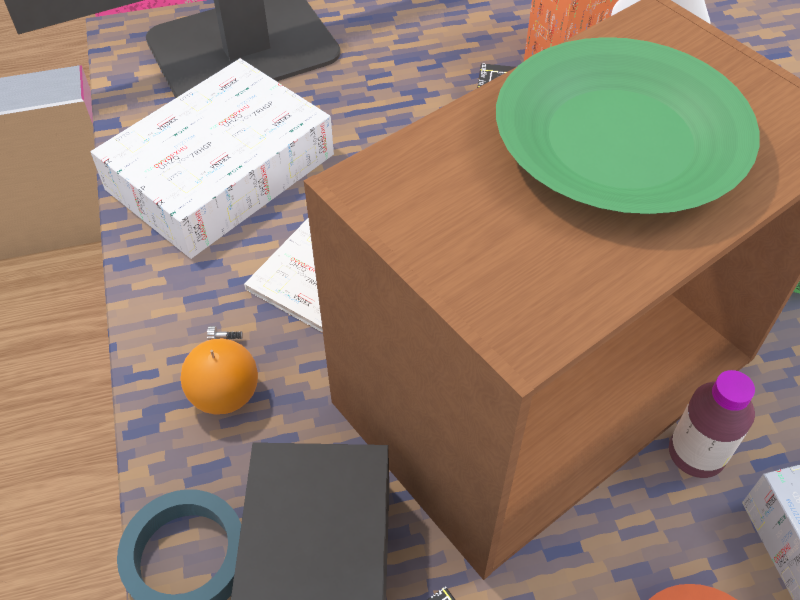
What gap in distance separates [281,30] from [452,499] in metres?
0.72

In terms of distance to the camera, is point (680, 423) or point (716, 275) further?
point (716, 275)

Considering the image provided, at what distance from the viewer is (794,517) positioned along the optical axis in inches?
27.22

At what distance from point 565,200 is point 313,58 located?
0.63 m

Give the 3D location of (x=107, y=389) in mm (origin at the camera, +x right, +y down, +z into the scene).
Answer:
(-614, 188, 1840)

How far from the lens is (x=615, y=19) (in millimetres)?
696

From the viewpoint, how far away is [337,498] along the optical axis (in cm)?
67.9

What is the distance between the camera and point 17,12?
3.181 ft

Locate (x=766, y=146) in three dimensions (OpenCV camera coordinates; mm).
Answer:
(254, -106, 608)

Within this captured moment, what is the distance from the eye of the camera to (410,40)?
115.1cm

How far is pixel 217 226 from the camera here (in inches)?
36.62

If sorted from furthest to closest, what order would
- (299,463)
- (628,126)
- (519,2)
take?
(519,2)
(299,463)
(628,126)

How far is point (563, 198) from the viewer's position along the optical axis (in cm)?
57.9

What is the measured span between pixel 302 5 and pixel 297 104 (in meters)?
0.26

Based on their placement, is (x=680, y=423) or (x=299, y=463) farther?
(x=680, y=423)

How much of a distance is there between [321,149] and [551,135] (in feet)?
1.44

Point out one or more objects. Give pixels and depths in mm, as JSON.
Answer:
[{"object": "plate", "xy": [627, 125], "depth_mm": 615}, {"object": "bottle", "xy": [713, 425], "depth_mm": 713}]

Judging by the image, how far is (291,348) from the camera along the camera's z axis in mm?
859
